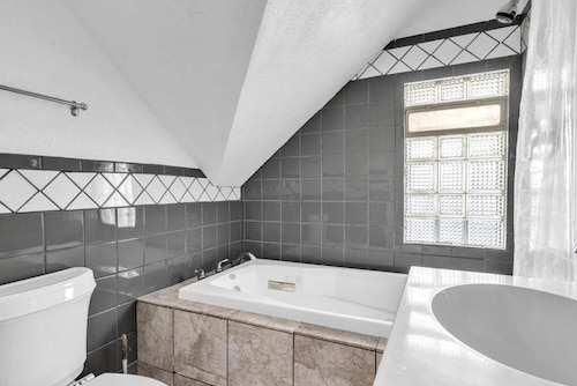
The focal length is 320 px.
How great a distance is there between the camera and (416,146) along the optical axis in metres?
2.34

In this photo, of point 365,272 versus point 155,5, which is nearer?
point 155,5

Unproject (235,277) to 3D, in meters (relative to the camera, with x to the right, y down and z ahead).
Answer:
(-0.39, 0.62, 2.32)

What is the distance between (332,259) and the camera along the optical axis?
2554 millimetres

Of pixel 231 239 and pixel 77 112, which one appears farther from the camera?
pixel 231 239

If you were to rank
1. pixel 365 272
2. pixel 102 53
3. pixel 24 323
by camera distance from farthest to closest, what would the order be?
pixel 365 272 > pixel 102 53 > pixel 24 323

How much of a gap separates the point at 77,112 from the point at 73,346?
103 cm

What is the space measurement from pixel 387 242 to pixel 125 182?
5.93 feet

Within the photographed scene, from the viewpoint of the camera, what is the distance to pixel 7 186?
3.97 feet

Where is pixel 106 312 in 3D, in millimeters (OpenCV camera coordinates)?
(-945, 618, 1612)

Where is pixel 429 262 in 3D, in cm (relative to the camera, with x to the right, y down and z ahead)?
(99, 49, 227)

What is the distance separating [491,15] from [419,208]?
133 cm

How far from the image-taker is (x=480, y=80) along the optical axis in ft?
7.16

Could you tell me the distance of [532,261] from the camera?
1.36 metres

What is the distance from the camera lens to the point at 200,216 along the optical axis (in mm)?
2310

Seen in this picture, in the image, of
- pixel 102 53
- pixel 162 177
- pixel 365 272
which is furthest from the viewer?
pixel 365 272

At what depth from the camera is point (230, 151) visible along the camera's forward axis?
6.81ft

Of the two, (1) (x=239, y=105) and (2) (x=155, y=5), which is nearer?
(2) (x=155, y=5)

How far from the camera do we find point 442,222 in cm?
230

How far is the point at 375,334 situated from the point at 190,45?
1.51 m

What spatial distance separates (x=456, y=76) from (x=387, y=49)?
0.53 meters

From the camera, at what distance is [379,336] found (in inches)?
53.0
